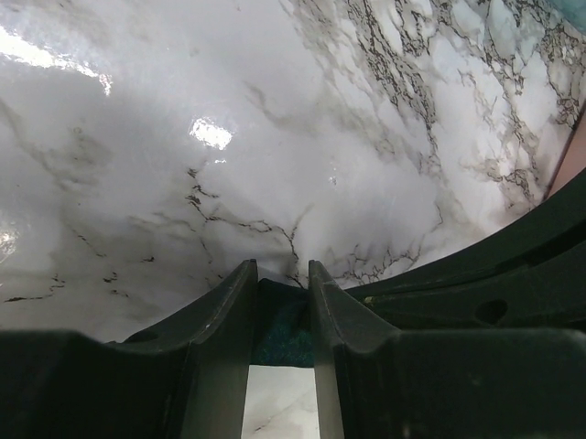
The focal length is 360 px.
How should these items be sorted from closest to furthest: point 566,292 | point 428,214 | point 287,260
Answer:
1. point 566,292
2. point 287,260
3. point 428,214

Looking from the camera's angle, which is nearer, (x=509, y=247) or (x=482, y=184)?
(x=509, y=247)

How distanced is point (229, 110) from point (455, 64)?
0.438ft

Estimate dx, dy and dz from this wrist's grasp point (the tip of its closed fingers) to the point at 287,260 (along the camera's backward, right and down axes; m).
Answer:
(-0.014, 0.003, -0.002)

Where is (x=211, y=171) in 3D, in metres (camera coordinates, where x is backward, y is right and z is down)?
(-0.133, -0.031, -0.020)

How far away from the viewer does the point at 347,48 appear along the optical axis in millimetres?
152

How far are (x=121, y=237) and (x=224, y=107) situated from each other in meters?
0.058

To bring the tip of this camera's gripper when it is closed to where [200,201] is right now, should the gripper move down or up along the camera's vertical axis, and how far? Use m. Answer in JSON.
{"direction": "up", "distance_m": 0.027}

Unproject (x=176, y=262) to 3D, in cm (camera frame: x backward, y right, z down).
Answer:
(-13.5, -4.5, 1.5)

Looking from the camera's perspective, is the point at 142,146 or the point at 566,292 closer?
the point at 566,292

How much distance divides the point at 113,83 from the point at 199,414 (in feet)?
0.320

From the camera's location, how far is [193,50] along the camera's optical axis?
0.392 feet

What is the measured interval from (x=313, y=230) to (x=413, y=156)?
0.072 meters

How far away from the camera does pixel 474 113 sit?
0.696 feet

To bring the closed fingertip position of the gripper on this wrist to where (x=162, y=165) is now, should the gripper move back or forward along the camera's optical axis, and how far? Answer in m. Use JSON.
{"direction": "back", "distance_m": 0.026}

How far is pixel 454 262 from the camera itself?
0.131 meters

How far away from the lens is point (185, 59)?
0.119 metres

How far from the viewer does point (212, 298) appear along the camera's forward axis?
10.1cm

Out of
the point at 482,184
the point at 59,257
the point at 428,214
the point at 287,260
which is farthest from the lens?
the point at 482,184

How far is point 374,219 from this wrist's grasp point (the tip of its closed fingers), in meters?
0.065

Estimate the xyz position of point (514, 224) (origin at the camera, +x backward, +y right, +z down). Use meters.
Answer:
(-0.123, 0.075, 0.000)

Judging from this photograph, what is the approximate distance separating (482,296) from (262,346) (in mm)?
93

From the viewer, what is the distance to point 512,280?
0.353ft

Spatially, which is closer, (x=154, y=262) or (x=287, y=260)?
(x=154, y=262)

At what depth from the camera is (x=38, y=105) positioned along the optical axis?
0.101 meters

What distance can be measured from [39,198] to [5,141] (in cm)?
1.8

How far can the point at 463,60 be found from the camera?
0.639 feet
